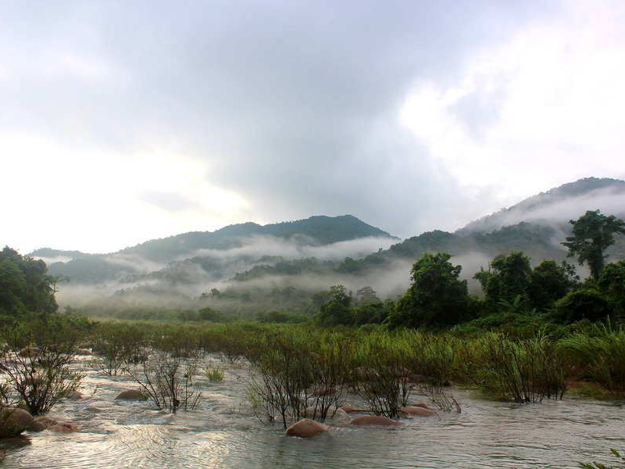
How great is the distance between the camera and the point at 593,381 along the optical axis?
9300mm

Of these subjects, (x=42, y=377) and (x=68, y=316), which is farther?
(x=68, y=316)

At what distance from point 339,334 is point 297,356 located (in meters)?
10.5

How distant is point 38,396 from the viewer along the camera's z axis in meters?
6.97

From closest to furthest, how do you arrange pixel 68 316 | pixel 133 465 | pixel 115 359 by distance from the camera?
1. pixel 133 465
2. pixel 115 359
3. pixel 68 316

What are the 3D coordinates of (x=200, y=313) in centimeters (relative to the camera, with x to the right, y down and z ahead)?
(-1790, 1265, 6462)

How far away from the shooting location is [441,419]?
659 centimetres

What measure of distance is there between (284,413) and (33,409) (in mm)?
4268

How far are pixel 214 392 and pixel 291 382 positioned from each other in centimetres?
348

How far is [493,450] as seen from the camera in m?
4.64

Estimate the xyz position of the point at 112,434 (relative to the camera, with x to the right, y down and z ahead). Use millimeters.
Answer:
(-2854, 2866, 5809)

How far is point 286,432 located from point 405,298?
29.7 m

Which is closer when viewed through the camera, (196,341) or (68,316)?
(196,341)

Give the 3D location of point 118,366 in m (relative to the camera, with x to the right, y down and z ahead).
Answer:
(-6.35, 4.35, 13.28)

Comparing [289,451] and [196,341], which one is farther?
[196,341]

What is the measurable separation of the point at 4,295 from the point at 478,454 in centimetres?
3252

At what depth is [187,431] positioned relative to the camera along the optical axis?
5.96m

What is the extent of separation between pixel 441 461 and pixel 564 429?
2.41 metres

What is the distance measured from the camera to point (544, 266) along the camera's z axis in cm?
3227

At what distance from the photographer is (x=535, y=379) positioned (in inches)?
314

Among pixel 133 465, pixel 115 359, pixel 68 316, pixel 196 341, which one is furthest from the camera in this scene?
pixel 68 316

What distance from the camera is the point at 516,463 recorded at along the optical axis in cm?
414

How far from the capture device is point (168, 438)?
5.51 m
